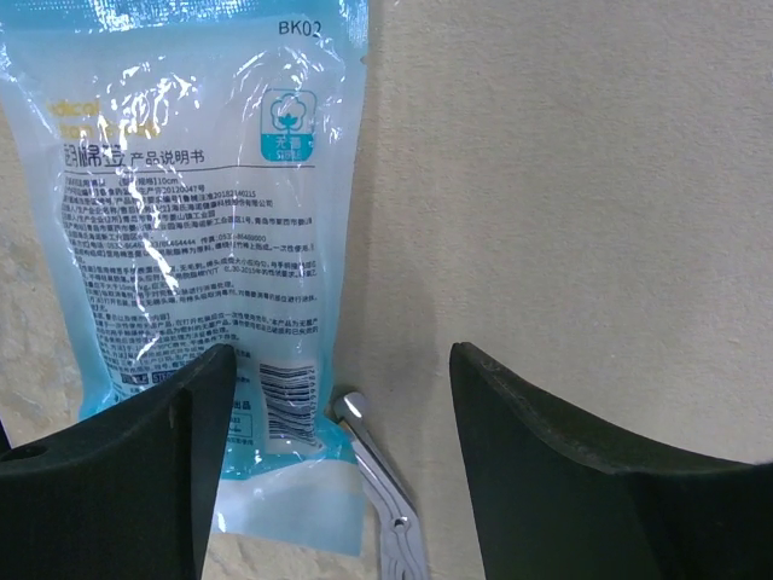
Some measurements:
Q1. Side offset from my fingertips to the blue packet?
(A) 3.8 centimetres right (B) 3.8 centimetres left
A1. B

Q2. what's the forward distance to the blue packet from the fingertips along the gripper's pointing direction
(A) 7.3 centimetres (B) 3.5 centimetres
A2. B

